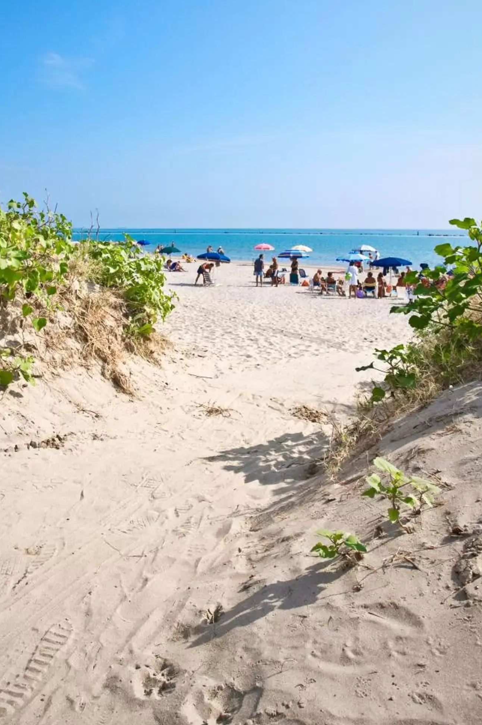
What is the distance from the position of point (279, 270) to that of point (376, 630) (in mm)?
30103

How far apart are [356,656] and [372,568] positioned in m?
0.51

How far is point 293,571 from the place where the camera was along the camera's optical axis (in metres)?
2.95

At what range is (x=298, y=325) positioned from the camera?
14022mm

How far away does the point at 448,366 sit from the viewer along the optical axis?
4751 millimetres

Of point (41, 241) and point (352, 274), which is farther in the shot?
point (352, 274)

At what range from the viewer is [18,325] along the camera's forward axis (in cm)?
593

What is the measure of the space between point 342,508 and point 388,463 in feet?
1.45

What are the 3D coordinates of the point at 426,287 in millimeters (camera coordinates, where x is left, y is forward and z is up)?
(-1676, 4702, 708)

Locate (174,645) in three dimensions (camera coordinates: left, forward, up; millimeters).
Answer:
(342, 2740, -1393)

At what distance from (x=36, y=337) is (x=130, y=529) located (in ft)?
10.1

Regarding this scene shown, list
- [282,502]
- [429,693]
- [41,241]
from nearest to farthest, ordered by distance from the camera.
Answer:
[429,693] → [282,502] → [41,241]

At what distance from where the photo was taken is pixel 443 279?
5090mm

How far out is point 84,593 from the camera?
323 centimetres

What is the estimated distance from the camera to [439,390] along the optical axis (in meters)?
4.60

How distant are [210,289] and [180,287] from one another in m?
1.49

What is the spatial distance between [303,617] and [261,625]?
0.70 feet

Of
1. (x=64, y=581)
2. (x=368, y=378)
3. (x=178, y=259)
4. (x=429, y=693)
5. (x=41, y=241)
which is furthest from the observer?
(x=178, y=259)

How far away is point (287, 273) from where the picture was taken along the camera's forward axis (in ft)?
104

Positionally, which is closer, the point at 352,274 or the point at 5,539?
the point at 5,539

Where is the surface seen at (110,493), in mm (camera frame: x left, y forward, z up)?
(1129, 4480, -1093)

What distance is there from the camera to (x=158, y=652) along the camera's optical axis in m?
2.71

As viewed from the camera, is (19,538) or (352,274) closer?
(19,538)
